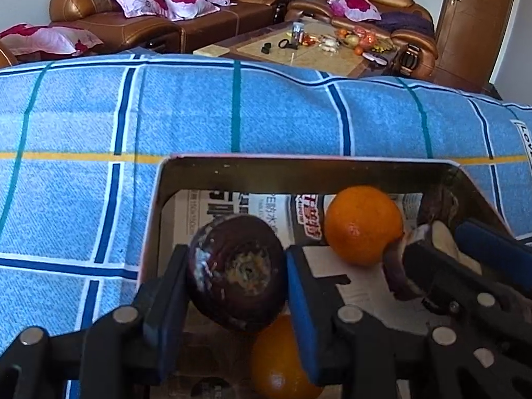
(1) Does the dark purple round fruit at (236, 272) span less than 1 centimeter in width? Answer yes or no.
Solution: No.
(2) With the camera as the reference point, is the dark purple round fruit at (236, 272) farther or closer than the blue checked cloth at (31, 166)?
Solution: Closer.
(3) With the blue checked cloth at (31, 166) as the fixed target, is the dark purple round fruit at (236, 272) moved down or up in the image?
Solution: Up.
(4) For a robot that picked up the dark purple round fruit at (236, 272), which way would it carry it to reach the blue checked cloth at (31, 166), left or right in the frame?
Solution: Left.
